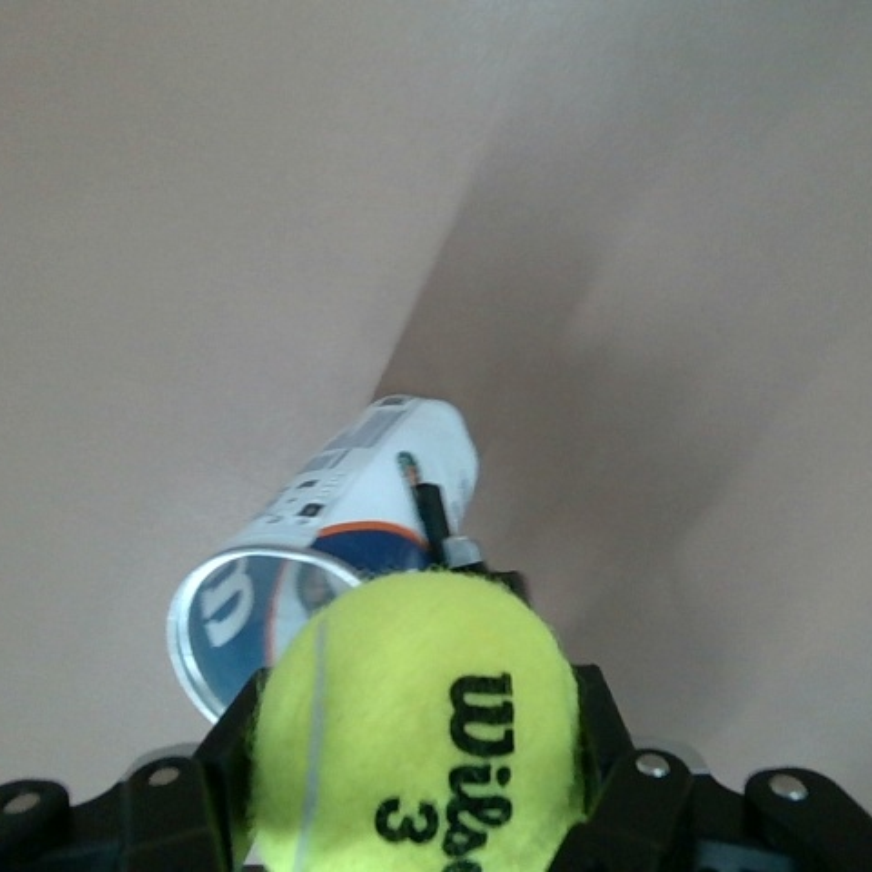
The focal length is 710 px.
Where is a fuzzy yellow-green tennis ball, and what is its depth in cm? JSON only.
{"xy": [418, 725], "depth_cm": 11.8}
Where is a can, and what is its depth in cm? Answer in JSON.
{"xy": [342, 527], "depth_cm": 25.3}
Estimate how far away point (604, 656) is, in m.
0.46
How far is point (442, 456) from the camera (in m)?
0.35
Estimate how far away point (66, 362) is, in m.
0.40
